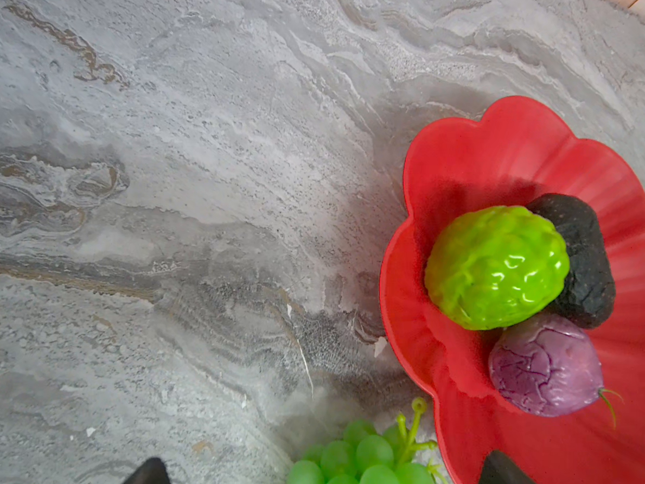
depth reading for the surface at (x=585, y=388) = 0.20 meters.
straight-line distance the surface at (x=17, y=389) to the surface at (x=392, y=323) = 0.18 meters.
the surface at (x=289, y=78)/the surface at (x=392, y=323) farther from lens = The surface at (x=289, y=78).
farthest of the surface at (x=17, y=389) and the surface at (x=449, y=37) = The surface at (x=449, y=37).
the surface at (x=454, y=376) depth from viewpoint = 0.24 meters.
